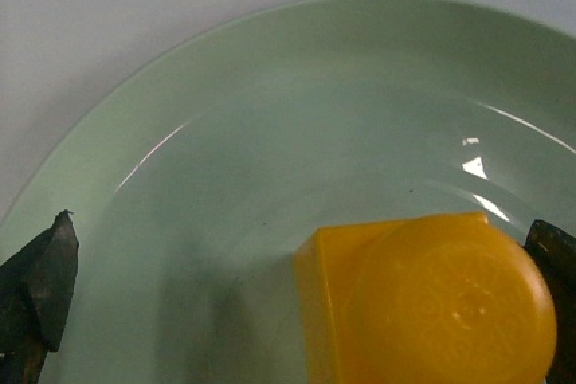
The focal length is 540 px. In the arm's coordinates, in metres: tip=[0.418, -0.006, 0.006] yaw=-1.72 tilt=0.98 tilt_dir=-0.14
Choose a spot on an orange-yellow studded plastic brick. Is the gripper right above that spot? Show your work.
Orange-yellow studded plastic brick: pixel (431, 329)
Going straight down, the gripper lands at: (286, 277)
Offset right in the image ~ 0.017 m
Offset up in the image ~ -0.017 m
Image right, in the arm's axes = (cos(yaw), sin(yaw)) = (cos(-1.72), sin(-1.72)) = (-0.149, -0.989)
Image up, in the arm's axes = (-sin(yaw), cos(yaw)) = (0.989, -0.149)
Move = offset right * image right + offset up * image up = 0.017 * (-0.149, -0.989) + (-0.017) * (0.989, -0.149) = (-0.019, -0.014) m
Target = tip + move = (0.418, -0.006) + (-0.019, -0.014) = (0.399, -0.020) m
Length of the move = sqrt((-0.019)**2 + (-0.014)**2) = 0.024 m
Lined up (within 0.02 m)? 0.024 >= 0.02, so no
